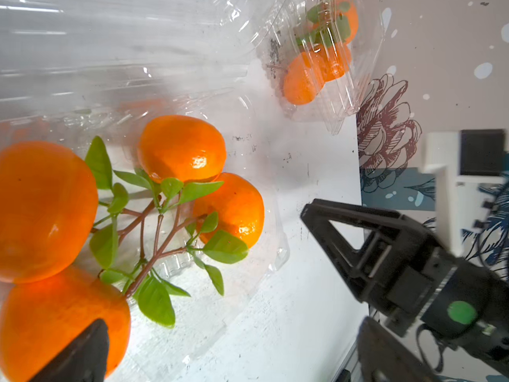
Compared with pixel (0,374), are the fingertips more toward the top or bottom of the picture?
Top
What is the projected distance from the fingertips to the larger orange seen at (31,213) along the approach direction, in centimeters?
2.6 centimeters
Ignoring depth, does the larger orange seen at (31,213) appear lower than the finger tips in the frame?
No
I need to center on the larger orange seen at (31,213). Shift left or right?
Left
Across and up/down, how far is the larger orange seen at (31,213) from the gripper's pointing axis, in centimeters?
8.0 centimeters left; 2.9 centimeters up
